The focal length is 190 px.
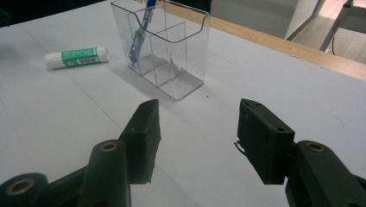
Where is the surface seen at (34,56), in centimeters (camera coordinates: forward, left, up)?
(34.9, 27.7, 8.7)

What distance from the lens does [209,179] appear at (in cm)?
18.0

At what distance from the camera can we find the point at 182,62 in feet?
0.722

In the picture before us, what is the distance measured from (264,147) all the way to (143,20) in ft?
0.764

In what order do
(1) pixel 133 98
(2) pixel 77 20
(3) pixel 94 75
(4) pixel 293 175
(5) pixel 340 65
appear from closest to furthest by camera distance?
(4) pixel 293 175 < (1) pixel 133 98 < (3) pixel 94 75 < (5) pixel 340 65 < (2) pixel 77 20

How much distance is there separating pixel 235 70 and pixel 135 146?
0.860ft

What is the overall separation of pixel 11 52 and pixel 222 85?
408mm

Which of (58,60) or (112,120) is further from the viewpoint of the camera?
(58,60)

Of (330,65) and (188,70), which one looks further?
(330,65)

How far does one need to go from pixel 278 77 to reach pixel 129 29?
22.9cm

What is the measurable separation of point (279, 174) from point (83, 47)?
1.316ft

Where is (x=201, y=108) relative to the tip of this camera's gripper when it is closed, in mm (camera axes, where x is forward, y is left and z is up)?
(133, -16, 0)

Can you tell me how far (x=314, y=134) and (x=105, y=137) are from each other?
0.240 meters

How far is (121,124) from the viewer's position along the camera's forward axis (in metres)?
0.229

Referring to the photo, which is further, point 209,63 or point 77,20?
point 77,20

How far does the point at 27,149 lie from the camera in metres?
0.206

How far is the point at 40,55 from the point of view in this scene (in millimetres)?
350

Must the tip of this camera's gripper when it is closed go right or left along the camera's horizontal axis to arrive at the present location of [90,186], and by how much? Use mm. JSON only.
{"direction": "left", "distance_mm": 34}

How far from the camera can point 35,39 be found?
0.400m

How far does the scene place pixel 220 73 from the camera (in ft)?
0.973

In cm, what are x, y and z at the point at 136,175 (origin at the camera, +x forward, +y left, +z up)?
(7.6, 1.9, -2.9)

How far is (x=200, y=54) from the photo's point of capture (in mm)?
236

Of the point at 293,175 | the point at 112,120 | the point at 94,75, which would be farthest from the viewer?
the point at 94,75

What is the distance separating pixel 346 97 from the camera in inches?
10.04

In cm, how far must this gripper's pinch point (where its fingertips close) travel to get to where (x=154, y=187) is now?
10.1

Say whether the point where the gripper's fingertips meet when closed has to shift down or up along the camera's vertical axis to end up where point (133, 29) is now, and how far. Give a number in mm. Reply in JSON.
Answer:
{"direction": "up", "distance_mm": 100}

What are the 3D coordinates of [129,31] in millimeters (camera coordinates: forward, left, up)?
(249, 71, 96)
